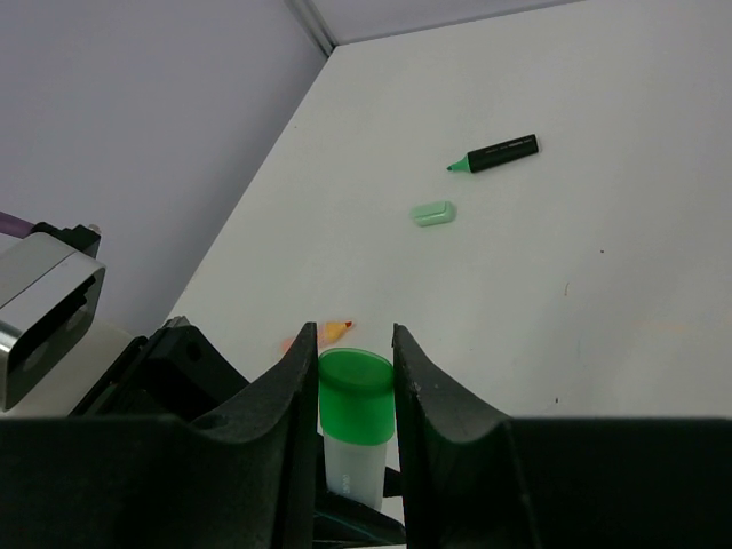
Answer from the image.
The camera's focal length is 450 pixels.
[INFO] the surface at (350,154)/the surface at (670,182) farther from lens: The surface at (350,154).
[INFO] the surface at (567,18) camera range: 55.8 centimeters.
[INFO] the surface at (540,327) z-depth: 38.2 centimeters.
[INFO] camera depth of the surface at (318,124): 71.8 centimeters.
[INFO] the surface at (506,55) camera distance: 57.9 centimeters.
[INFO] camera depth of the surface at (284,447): 6.7 centimeters.
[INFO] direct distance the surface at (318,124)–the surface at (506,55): 29.6 centimeters.
